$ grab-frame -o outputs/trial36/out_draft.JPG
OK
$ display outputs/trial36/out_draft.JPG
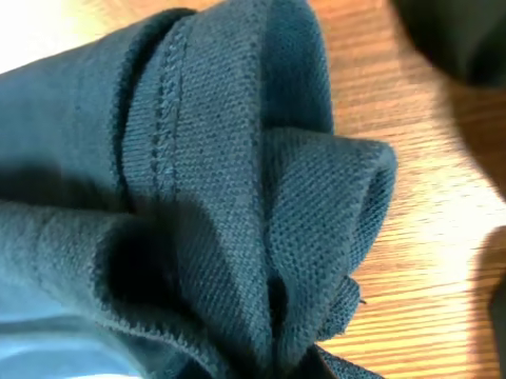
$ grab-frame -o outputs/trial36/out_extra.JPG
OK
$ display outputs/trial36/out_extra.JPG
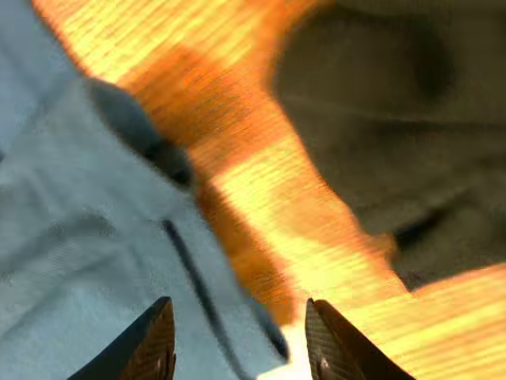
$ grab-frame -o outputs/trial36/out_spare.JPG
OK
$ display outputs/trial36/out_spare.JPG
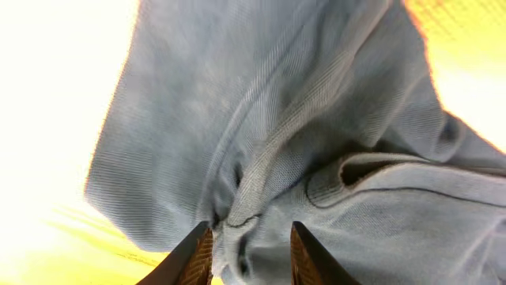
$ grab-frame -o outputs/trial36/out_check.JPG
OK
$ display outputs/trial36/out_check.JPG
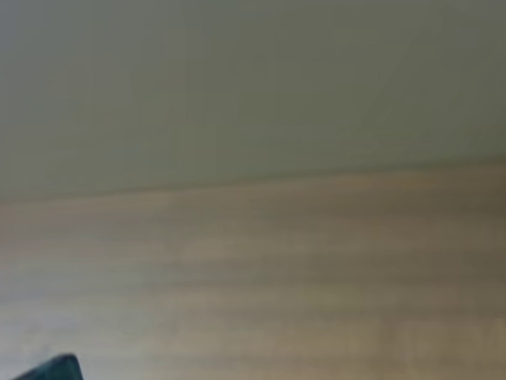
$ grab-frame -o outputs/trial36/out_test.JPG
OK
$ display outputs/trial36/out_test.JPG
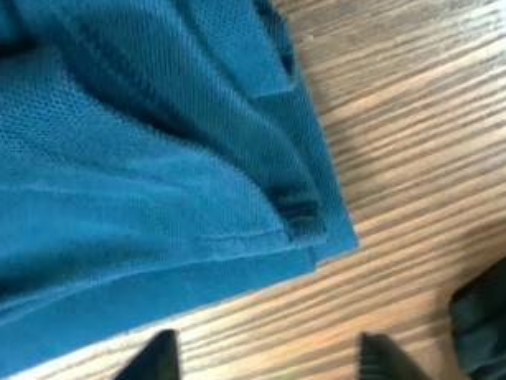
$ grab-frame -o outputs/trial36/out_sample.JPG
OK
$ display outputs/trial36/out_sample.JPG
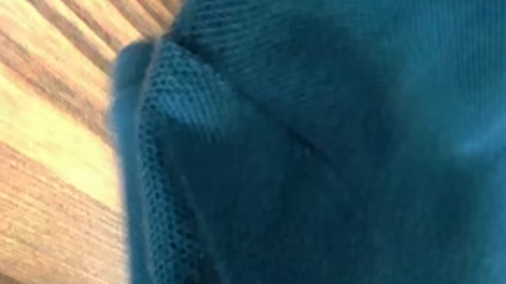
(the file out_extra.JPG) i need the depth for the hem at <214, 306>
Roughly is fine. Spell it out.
fourteen centimetres
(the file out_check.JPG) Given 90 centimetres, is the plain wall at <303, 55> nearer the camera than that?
yes
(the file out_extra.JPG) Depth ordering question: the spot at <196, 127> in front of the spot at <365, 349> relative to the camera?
no
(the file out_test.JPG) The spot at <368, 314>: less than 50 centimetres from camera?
yes
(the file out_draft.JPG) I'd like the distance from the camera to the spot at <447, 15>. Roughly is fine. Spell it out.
twelve centimetres
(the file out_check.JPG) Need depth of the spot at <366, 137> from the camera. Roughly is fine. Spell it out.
sixty-three centimetres
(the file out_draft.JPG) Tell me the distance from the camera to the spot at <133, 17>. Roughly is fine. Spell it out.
thirteen centimetres
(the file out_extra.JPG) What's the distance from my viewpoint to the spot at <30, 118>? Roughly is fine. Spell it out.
thirteen centimetres
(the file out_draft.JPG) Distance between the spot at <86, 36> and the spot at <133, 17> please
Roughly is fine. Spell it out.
two centimetres
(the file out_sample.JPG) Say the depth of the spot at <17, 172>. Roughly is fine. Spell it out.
twenty-one centimetres
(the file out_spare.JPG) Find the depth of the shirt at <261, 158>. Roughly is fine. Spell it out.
fifteen centimetres
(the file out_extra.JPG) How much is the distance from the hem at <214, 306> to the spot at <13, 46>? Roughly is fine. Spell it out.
twelve centimetres
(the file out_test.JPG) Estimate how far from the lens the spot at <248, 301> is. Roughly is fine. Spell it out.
twenty-two centimetres
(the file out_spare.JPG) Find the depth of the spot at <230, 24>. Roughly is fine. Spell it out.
thirteen centimetres
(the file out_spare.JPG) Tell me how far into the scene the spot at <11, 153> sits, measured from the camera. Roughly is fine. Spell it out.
sixteen centimetres
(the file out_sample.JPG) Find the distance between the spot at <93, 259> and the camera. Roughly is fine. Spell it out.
twenty-five centimetres
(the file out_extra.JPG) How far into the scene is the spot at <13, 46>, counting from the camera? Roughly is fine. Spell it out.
twelve centimetres
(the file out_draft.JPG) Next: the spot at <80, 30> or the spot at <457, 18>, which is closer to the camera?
the spot at <457, 18>
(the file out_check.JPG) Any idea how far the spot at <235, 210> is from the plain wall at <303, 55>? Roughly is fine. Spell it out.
twenty-two centimetres
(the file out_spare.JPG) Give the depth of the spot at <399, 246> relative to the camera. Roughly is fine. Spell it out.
twenty centimetres
